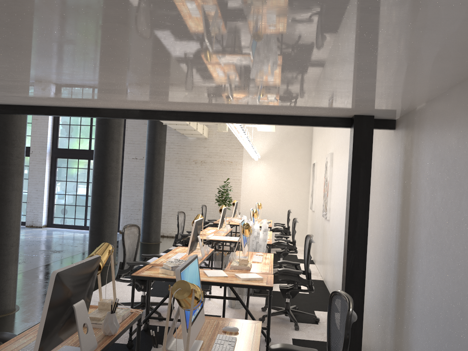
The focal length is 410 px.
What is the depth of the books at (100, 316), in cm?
264.4
